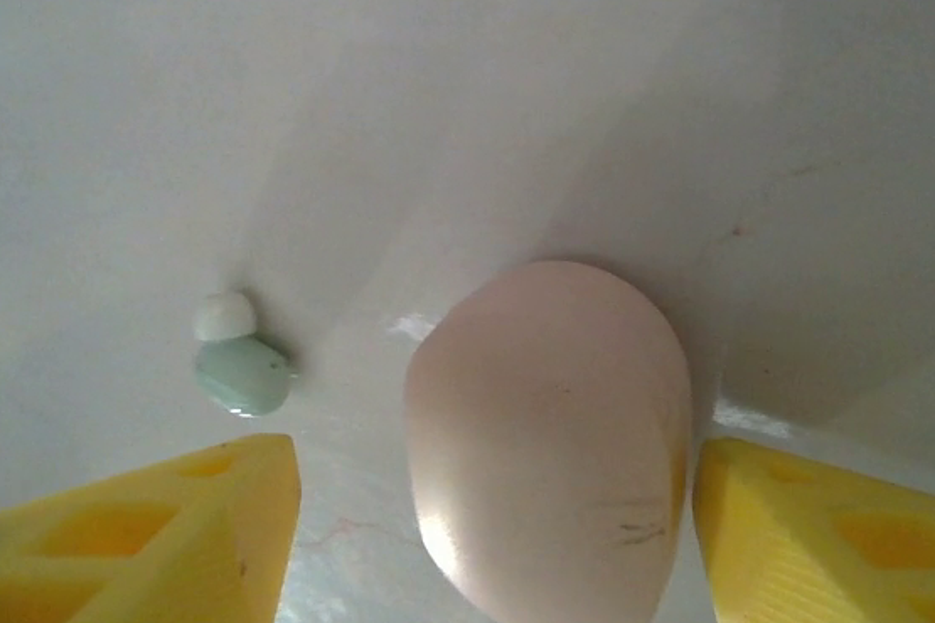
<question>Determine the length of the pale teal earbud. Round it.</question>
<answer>3 centimeters</answer>
